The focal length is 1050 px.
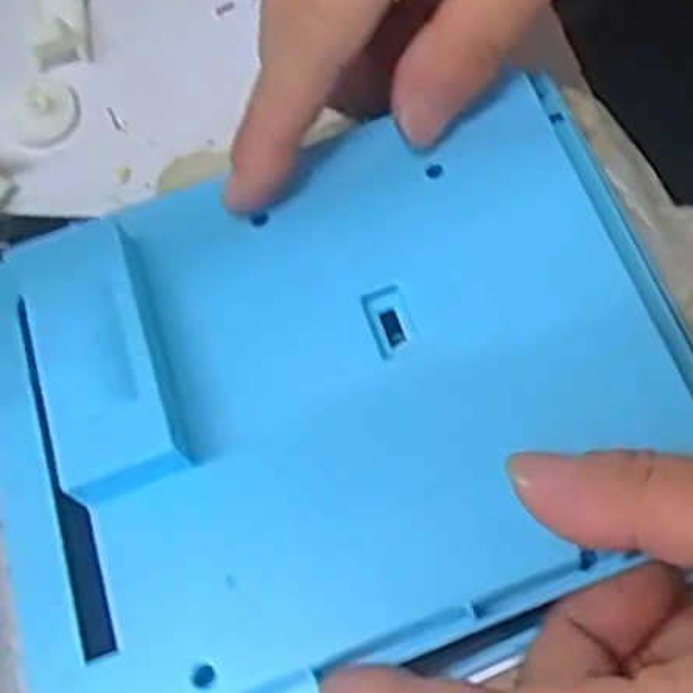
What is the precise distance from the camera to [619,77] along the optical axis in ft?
1.29

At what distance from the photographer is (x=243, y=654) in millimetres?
221

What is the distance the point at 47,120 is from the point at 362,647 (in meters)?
0.21

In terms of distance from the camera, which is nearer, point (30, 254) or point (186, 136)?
point (30, 254)

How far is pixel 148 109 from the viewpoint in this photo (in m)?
0.34

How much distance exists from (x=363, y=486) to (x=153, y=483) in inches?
1.75

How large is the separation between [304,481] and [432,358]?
39 mm

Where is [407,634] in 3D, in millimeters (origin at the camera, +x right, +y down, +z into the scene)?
(13, 58, 220)

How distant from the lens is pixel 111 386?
9.10 inches

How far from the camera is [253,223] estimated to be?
0.845 ft

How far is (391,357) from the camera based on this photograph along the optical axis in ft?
0.79

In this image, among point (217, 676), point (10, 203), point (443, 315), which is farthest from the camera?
point (10, 203)

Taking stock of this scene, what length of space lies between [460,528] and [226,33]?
0.661 ft

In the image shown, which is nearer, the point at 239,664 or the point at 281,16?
the point at 239,664

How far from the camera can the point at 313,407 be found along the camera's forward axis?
0.24 meters

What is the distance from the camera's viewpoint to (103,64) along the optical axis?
351 mm

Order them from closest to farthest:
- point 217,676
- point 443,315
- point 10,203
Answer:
1. point 217,676
2. point 443,315
3. point 10,203

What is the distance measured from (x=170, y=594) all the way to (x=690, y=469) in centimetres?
10.8

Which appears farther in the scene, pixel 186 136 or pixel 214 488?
pixel 186 136

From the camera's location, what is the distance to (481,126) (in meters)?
0.26

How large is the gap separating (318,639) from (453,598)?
2.8 centimetres

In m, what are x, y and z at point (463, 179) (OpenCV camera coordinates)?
(0.029, -0.041, 0.255)

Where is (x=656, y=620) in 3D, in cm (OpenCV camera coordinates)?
(6.6, 5.8, 22.4)
